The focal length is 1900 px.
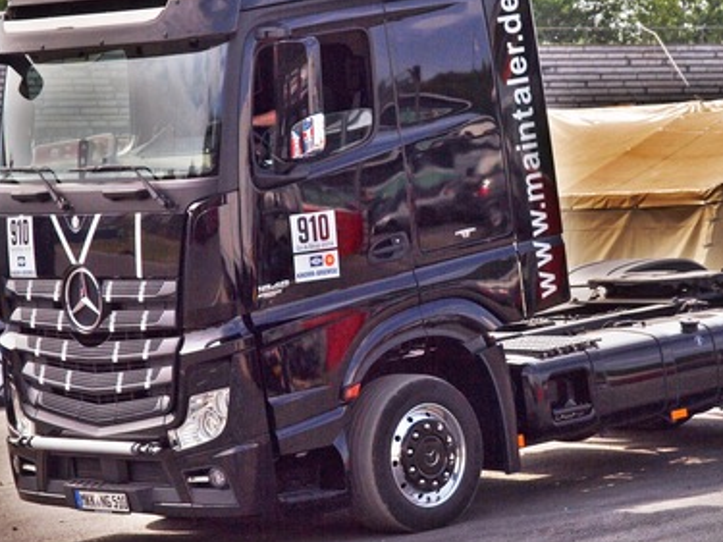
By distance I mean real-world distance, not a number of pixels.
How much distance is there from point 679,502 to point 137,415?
10.1 ft

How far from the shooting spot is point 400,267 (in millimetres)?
9823

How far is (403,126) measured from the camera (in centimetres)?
984

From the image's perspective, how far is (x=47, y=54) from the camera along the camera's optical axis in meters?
9.95

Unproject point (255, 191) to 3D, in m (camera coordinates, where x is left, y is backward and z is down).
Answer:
(0.52, -9.31, -0.39)

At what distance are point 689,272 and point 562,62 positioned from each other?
150 feet

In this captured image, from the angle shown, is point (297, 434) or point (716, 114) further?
point (716, 114)

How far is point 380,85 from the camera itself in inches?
385

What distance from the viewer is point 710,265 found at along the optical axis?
22.4m

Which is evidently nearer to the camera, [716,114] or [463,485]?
[463,485]

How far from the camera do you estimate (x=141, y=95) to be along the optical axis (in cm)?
949

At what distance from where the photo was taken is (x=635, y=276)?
1310 cm

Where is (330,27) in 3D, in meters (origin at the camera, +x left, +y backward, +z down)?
(0.16, -9.63, -1.23)

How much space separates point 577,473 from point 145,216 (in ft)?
12.9

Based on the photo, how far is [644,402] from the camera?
11200 millimetres

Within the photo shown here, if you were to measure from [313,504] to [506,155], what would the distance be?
7.06 feet

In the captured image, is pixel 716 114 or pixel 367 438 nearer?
pixel 367 438

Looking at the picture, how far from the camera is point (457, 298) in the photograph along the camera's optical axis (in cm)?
1006

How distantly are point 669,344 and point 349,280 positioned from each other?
265cm

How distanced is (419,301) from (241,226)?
3.72 ft

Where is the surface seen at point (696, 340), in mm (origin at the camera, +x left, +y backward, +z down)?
(-2053, -11590, 426)
